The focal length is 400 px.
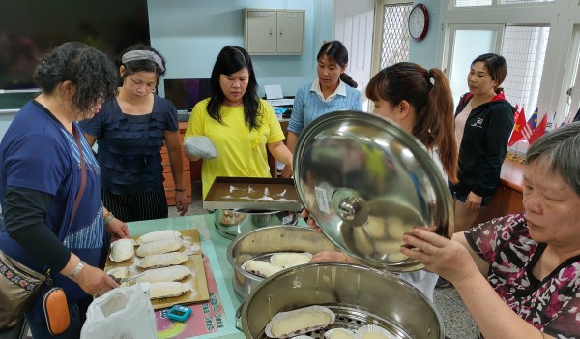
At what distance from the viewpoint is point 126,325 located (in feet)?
2.90

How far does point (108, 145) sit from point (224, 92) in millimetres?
555

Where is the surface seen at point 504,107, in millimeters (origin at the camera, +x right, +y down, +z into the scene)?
(1210, -352, 2279)

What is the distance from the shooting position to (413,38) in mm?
3568

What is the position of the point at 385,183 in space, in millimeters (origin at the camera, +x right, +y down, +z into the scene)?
(170, 25, 721)

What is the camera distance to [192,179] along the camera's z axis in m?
4.27

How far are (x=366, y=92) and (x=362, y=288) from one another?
0.59 meters

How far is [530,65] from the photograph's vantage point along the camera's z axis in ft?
9.14

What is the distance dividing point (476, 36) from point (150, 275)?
2952 millimetres

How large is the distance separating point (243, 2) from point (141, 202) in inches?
117

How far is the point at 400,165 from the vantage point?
69 centimetres

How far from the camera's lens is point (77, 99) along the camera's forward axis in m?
1.14

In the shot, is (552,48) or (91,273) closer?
(91,273)

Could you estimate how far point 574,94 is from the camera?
245cm

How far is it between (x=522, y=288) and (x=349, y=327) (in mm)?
435

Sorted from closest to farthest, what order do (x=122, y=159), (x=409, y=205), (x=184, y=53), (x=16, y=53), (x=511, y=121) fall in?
(x=409, y=205) < (x=122, y=159) < (x=511, y=121) < (x=16, y=53) < (x=184, y=53)

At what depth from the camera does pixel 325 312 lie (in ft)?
3.55

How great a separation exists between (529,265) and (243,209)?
90 centimetres

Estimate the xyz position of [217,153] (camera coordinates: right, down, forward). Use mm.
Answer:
(-332, -73, 1835)

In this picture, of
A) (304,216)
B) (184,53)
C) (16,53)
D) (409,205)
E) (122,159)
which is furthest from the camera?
(184,53)

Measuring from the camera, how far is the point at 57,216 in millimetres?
1150

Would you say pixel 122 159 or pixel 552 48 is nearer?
pixel 122 159

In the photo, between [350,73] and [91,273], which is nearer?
[91,273]
